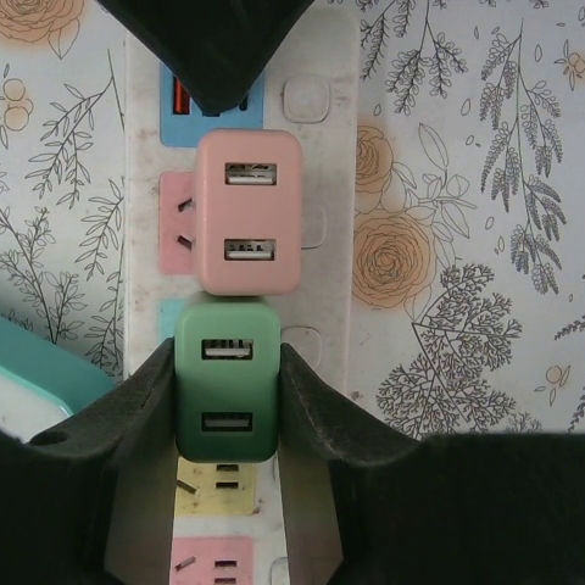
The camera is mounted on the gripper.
distance from camera to the pink plug @ [249, 213], in inches? -> 4.5 in
Longest side of the pink plug @ [249, 213] — how long, in inches? -> 1.5 in
How wide is the pink plug @ [249, 213] from the gripper's point of view, in inches? -> 1.0 in
Measure the width of the green plug @ [227, 384] from the image. Use inches. -> 1.0 in
Give the true size of the green plug @ [227, 384] along its longest axis. Use inches. -> 1.5 in
Please determine how far apart the green plug @ [227, 384] and the pink plug @ [249, 213] are. Use inches. -> 1.6 in
